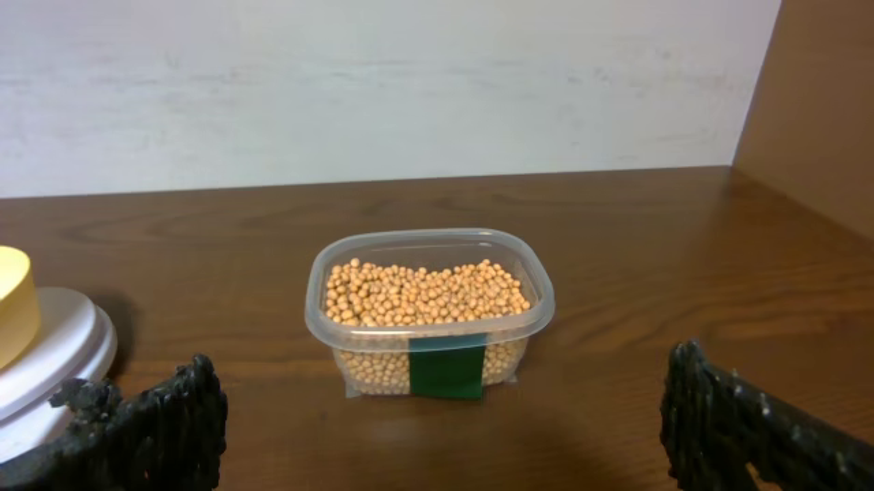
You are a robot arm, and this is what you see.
Left or right of the claw is the bright yellow scoop?
Left.
How long is a straight line from the fingertips to the white scale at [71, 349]? No need to be exact.
0.31 meters.
Along the gripper's pointing direction, would the bright yellow scoop lie beyond a 0.06 meters advance? Answer yes or no.
Yes.
